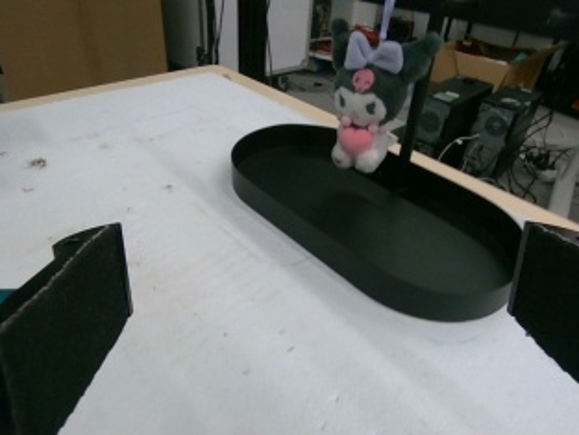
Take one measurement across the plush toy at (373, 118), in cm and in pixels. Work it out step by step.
True size ~ 11.3 cm
Edge pixels: (365, 170), (385, 41)
Apparent size = sqrt((385 - 365)**2 + (170 - 41)**2) = 131 px
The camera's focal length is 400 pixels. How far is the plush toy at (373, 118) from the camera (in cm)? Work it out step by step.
Depth = focal length * true size / apparent size = 400 * 11.3 / 131 = 34.5 cm
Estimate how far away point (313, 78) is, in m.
2.689
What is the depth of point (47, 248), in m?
0.326
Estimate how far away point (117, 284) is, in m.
0.085
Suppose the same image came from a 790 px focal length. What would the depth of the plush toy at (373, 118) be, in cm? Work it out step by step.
Depth = focal length * true size / apparent size = 790 * 11.3 / 131 = 68.1 cm
